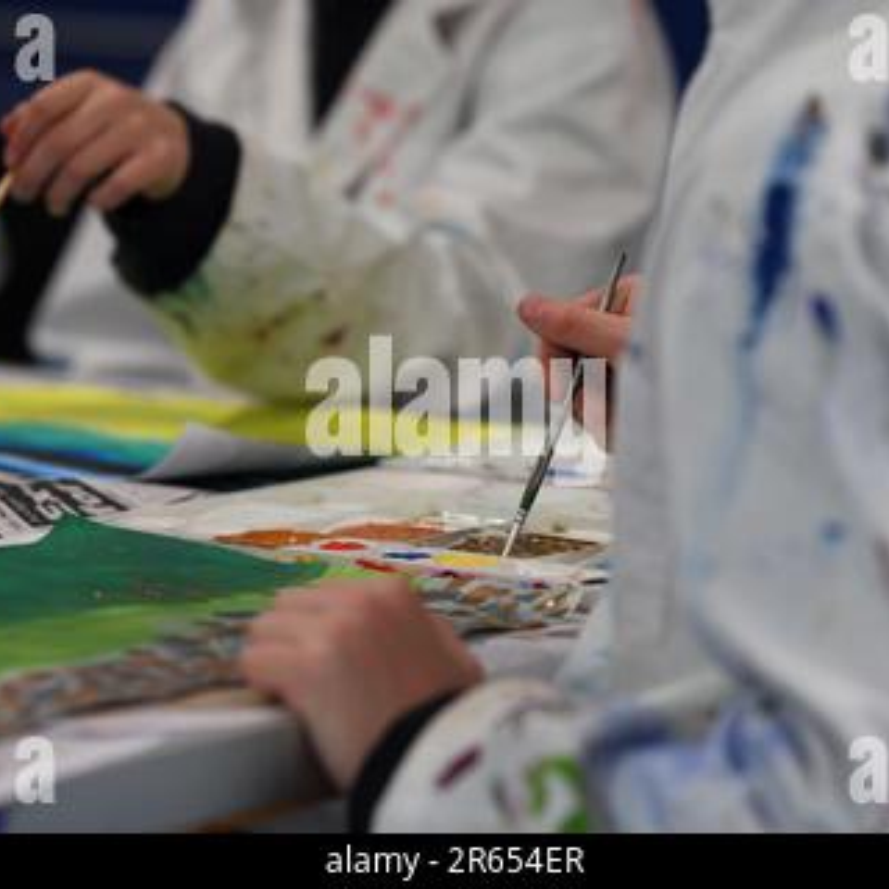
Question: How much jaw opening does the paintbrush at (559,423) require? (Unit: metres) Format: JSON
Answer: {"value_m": 0.006}

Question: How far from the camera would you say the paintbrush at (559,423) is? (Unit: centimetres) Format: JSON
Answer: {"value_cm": 154.9}

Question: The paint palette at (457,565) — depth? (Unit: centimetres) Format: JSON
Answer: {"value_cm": 145.9}

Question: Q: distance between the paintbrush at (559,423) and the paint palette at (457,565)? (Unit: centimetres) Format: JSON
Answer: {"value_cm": 12.6}

